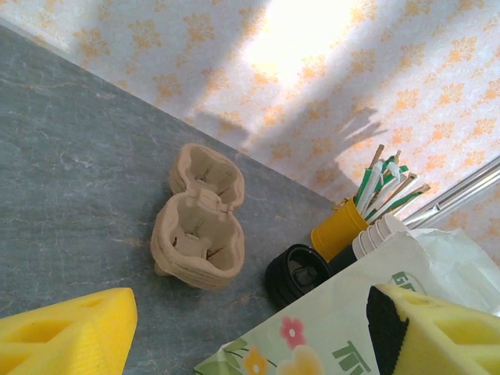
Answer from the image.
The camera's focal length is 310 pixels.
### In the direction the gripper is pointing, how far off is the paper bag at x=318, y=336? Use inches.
2.9 in

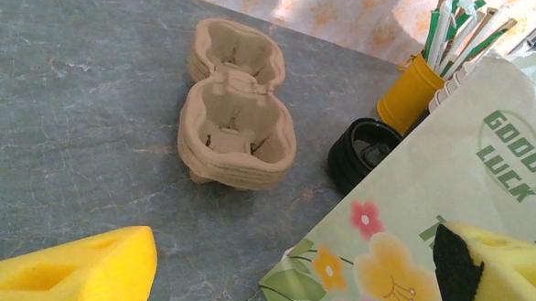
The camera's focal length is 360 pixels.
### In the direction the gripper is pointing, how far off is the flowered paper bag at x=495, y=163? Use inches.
2.2 in

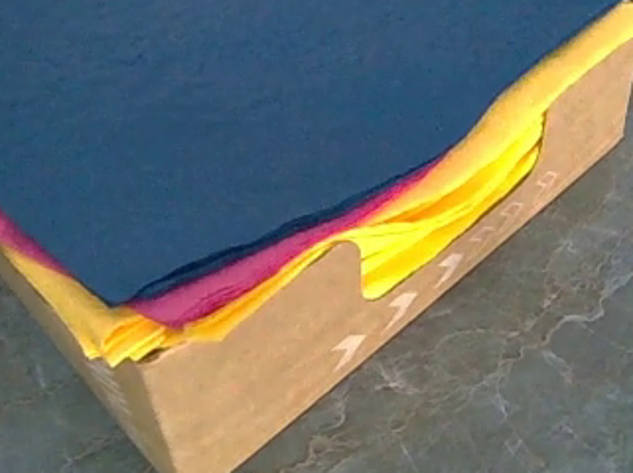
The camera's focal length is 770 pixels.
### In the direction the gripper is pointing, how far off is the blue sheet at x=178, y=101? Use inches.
5.4 in

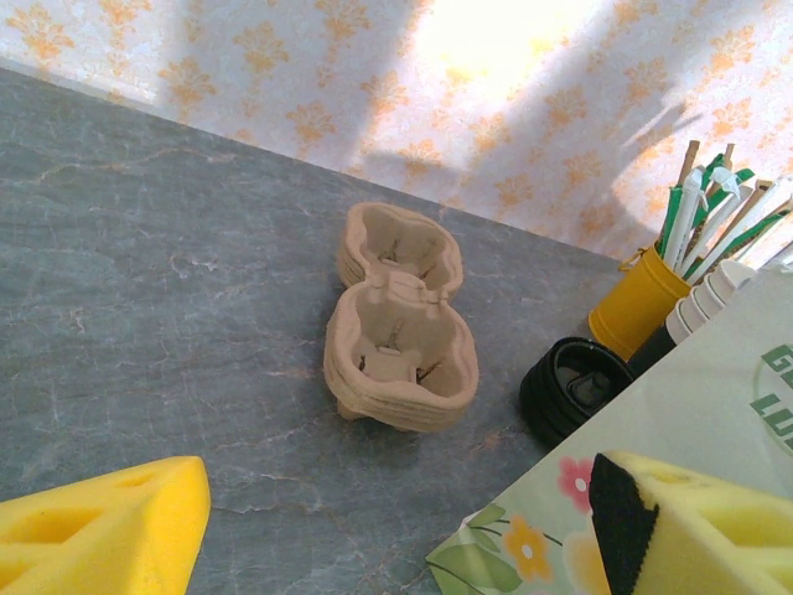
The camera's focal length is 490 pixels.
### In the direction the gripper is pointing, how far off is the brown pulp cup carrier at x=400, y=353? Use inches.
10.1 in

